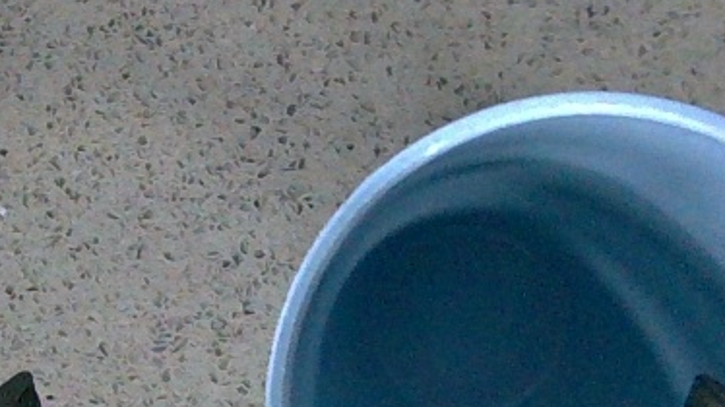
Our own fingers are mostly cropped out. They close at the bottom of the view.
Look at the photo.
Q1. Is the blue cup on the gripper's right or left side? Use a full sentence.
A1. In this image, the blue cup sits on the gripper's right.

Q2. How far ahead of the fingertips, along the approach axis, is the blue cup? Use a full sentence.
A2. Depth-wise, along the approach, the blue cup lies in front of the fingers by 8.2 cm.

